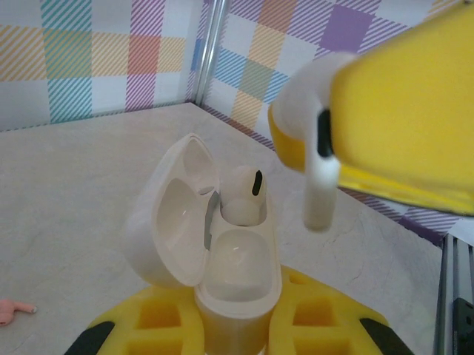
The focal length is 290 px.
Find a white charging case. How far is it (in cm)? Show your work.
Position in the image: (234, 276)
Edges: (152, 176), (270, 310)
Size in the image = sqrt((270 - 152)^2 + (310 - 176)^2) = 179 px
Physical size ≈ 4.2 cm
Depth = focal length * physical size / size in the image = 290 * 4.2 / 179 = 6.8 cm
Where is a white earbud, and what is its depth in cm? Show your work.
Position in the image: (244, 184)
Edges: (220, 194), (265, 197)
Size in the image = sqrt((265 - 220)^2 + (197 - 194)^2) = 45 px
Physical size ≈ 1.4 cm
Depth = focal length * physical size / size in the image = 290 * 1.4 / 45 = 9.0 cm
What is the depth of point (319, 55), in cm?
67.5
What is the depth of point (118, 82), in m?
0.655
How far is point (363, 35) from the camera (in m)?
0.612
